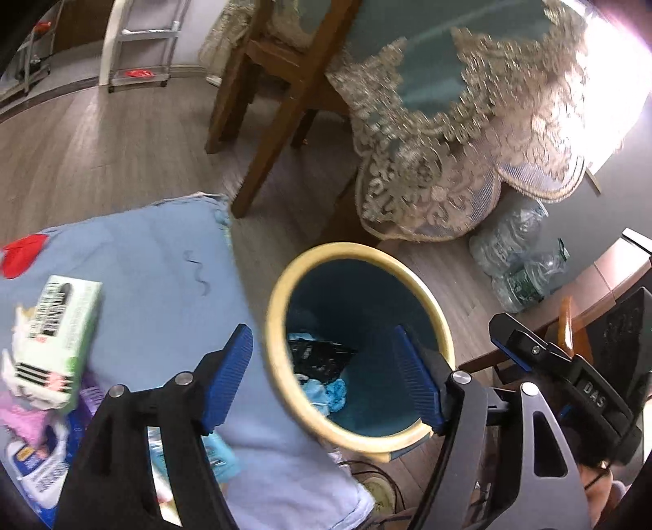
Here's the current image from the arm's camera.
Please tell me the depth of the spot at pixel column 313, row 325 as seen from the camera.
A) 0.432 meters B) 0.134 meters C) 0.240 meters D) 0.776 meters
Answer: A
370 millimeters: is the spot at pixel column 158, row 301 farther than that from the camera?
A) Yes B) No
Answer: B
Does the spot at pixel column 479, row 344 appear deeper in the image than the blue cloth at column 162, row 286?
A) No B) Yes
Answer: B
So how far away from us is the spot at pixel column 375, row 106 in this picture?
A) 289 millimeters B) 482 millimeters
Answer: A
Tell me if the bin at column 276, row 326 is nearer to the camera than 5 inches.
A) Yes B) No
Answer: B
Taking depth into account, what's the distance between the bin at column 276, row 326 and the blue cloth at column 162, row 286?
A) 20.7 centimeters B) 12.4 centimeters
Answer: B
